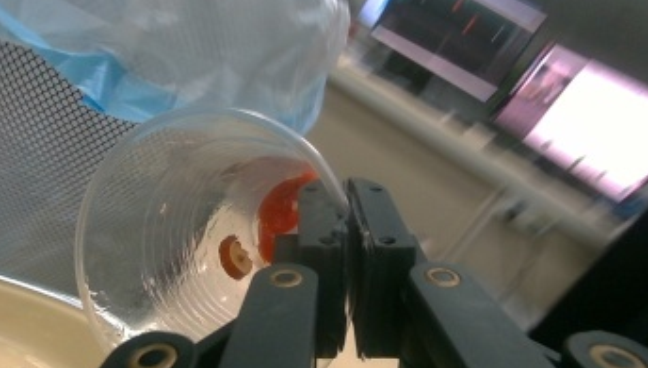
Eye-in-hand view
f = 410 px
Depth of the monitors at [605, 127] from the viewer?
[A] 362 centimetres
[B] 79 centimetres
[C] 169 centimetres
[C] 169 centimetres
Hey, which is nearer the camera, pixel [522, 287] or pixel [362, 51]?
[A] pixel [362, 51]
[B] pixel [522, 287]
[B] pixel [522, 287]
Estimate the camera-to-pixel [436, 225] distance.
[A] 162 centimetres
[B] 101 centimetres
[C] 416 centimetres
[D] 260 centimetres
[A] 162 centimetres
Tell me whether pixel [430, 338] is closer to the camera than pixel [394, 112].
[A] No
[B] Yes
[B] Yes
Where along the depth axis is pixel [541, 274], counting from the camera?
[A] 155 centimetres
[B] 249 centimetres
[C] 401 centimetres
[A] 155 centimetres
